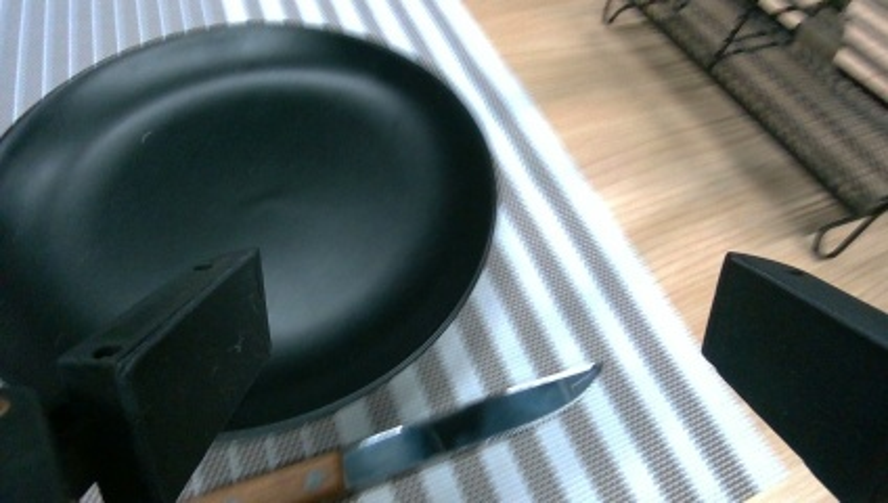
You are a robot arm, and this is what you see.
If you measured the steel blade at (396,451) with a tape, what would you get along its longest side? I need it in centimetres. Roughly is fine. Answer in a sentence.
At full length, the steel blade at (396,451) measures close to 10 cm.
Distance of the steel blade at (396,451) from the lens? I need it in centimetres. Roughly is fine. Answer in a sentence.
The depth of the steel blade at (396,451) is 16 cm.
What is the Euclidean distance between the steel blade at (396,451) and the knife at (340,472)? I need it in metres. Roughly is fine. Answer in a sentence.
The distance of the steel blade at (396,451) from the knife at (340,472) is about 0.02 m.
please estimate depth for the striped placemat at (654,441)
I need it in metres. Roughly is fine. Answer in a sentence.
The distance between the lens and the striped placemat at (654,441) is 0.17 m.
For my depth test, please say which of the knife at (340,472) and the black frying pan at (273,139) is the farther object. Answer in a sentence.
Between the knife at (340,472) and the black frying pan at (273,139), the greater distance from the camera belongs to the black frying pan.
